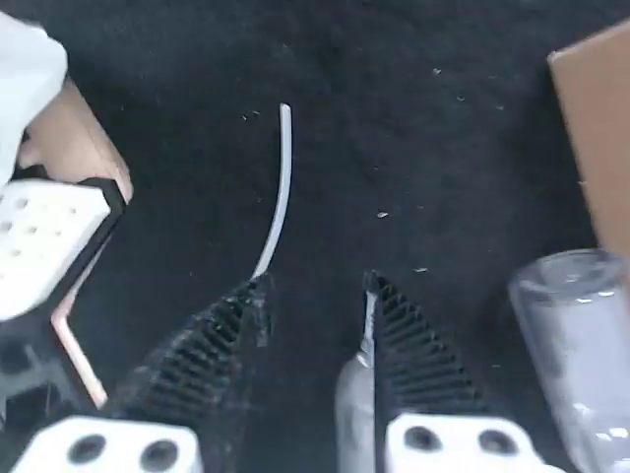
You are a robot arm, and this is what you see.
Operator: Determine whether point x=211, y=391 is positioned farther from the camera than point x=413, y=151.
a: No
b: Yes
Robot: a: No
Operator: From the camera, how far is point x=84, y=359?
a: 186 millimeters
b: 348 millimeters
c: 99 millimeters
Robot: a: 186 millimeters
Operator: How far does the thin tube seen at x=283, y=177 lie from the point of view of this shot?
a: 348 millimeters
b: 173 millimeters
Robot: b: 173 millimeters
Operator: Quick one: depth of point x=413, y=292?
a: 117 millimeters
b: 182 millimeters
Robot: b: 182 millimeters
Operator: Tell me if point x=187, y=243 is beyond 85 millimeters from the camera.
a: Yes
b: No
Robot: a: Yes
